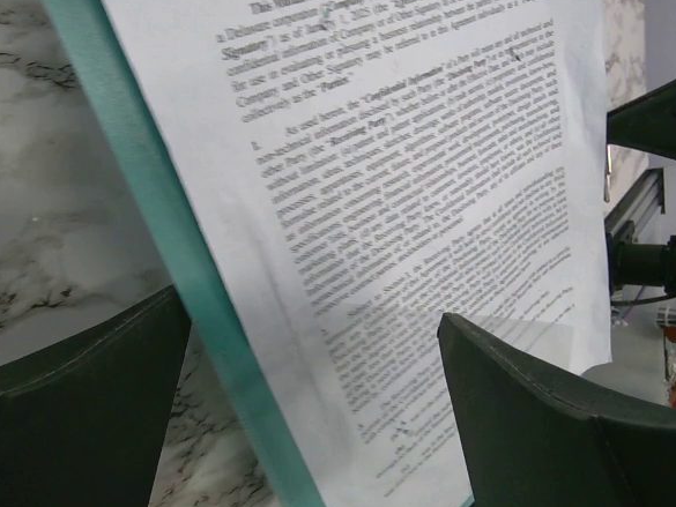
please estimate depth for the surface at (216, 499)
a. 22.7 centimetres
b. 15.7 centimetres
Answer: a
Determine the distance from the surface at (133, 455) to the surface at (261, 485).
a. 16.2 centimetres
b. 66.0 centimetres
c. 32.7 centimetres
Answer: a
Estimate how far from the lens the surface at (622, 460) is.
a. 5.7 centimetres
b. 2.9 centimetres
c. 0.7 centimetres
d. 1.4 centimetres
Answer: a
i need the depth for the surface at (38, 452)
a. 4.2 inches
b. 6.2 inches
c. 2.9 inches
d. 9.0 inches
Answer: c
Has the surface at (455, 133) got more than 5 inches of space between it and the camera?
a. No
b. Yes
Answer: b
